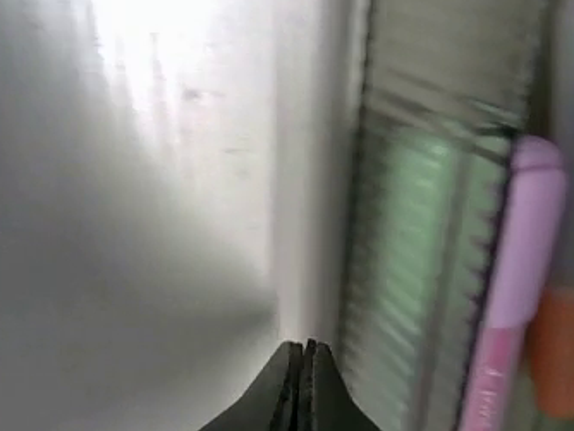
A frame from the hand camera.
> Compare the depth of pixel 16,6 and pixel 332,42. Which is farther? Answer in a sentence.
That's pixel 332,42.
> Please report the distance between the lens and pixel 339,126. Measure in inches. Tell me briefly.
Approximately 6.1 inches.
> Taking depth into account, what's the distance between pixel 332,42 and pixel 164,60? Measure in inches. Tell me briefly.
roughly 1.4 inches
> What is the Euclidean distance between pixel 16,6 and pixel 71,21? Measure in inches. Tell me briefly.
About 0.4 inches.
